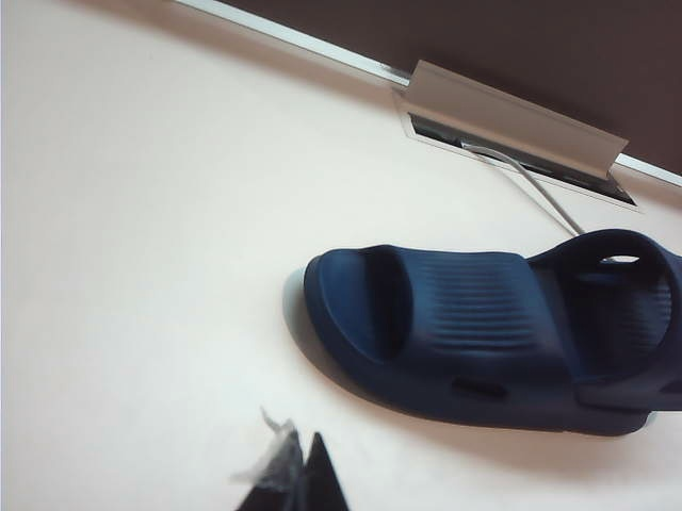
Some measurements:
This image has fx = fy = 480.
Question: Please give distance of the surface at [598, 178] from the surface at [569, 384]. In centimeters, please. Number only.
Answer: 55.2

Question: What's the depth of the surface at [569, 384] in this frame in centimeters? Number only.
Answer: 28.1

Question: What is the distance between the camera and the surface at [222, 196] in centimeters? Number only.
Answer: 36.7

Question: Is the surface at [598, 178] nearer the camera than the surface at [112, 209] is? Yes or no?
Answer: No

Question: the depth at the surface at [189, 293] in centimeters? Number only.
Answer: 29.1

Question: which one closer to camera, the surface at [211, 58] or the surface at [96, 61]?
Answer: surface at [96, 61]

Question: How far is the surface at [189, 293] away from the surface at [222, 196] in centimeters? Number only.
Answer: 10.2

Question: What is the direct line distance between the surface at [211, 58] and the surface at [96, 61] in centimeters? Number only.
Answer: 12.6

